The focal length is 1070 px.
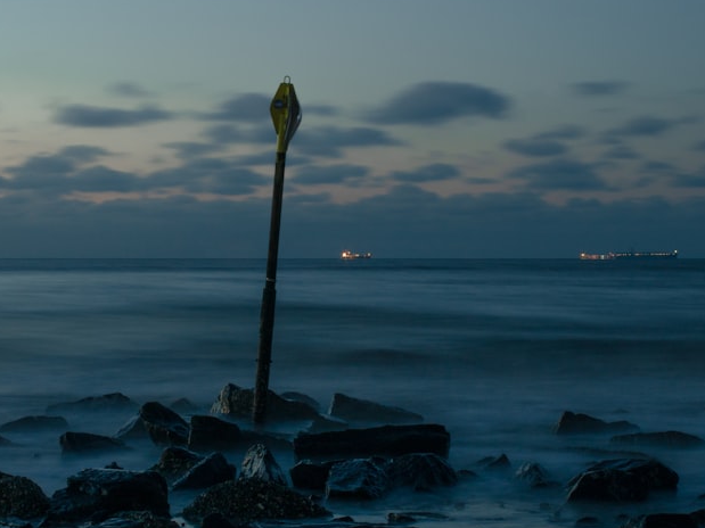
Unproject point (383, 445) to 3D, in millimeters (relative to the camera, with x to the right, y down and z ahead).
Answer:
(287, 1717, 10191)

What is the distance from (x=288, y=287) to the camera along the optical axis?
2911 inches

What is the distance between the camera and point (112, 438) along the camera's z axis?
11013 millimetres

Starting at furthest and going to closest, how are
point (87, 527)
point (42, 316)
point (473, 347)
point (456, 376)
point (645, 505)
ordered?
point (42, 316) → point (473, 347) → point (456, 376) → point (645, 505) → point (87, 527)

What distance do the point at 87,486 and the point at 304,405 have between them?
5.72 metres

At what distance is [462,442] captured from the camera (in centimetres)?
1198

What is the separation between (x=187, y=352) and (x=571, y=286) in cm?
5321

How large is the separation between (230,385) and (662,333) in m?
18.4

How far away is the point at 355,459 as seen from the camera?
932 cm

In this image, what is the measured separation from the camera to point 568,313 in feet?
129

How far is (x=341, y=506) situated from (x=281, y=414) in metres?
4.98

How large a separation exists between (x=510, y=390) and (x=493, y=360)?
506 centimetres

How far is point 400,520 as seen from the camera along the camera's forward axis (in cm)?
750

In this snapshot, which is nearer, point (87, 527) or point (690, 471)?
point (87, 527)

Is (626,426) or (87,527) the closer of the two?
(87,527)

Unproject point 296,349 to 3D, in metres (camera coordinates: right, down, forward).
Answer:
(-1.26, 1.94, 24.18)

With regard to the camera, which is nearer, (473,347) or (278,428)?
(278,428)

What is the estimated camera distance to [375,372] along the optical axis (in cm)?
2006

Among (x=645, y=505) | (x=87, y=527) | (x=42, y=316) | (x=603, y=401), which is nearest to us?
(x=87, y=527)

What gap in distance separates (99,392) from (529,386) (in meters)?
6.97

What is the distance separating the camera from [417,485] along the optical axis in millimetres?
8680

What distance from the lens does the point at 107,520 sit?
22.6 ft

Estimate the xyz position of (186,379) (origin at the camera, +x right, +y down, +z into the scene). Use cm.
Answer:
(-290, 202, 1858)
